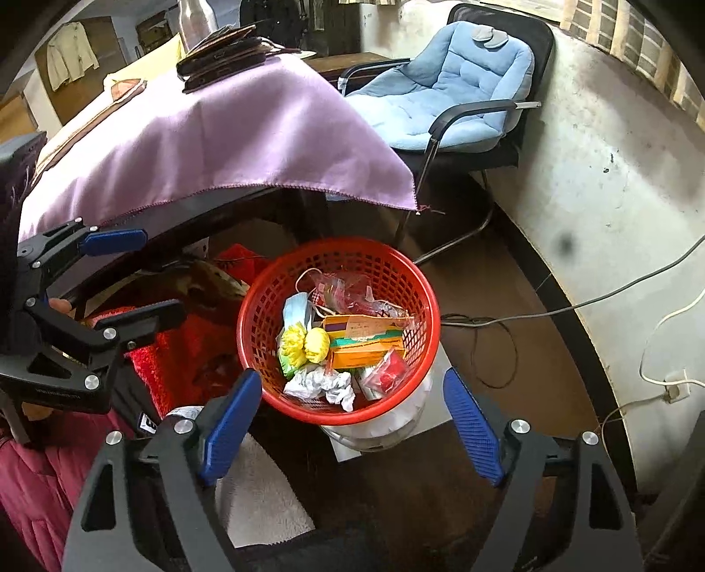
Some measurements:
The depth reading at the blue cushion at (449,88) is 26.4 in.
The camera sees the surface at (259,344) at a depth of 11.4 in.
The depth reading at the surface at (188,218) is 9.4 in.
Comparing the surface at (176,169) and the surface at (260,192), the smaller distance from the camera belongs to the surface at (176,169).
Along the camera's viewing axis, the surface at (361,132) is 8.0 in out.
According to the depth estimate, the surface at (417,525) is 21.5 in from the camera.
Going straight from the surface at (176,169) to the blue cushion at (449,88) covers 36.0 in.
